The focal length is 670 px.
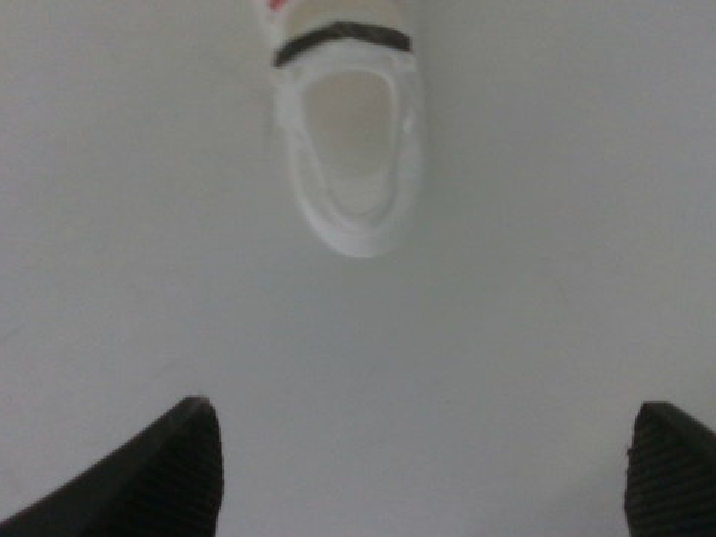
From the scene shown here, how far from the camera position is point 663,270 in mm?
246

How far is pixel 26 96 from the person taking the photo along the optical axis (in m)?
0.24

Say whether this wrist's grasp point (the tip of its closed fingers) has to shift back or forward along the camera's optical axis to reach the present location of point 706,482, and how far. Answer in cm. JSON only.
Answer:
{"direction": "back", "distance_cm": 2.7}

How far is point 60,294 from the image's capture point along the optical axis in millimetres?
248

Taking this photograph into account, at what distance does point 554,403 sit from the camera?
0.26 meters

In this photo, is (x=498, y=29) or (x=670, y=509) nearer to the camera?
(x=670, y=509)

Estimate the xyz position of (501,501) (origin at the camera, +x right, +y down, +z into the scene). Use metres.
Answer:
(0.056, 0.091, 0.261)

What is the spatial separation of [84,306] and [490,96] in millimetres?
163

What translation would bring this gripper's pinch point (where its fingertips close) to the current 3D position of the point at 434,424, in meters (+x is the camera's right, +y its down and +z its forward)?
(0.017, 0.028, 0.138)

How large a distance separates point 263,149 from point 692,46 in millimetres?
155

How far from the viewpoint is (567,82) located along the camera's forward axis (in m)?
0.23

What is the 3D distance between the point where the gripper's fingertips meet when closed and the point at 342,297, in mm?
133

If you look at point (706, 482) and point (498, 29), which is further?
point (498, 29)

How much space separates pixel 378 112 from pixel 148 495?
16.2 centimetres

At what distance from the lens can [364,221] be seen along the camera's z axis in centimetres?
23.1

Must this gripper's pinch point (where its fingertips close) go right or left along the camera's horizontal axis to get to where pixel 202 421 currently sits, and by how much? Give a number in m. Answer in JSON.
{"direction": "left", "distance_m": 0.036}

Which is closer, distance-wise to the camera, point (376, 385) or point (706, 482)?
point (706, 482)

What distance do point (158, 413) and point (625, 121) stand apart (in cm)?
20.0

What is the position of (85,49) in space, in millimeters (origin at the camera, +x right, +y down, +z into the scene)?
(-93, -74, 236)

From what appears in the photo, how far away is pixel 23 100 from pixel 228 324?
10.4 cm

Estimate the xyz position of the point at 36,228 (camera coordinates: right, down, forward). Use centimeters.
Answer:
(-11.3, -1.4, 24.5)

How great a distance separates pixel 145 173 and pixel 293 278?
0.06 metres

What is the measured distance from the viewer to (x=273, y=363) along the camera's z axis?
0.25 meters

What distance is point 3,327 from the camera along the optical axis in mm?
250

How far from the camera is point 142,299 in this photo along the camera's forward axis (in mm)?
248
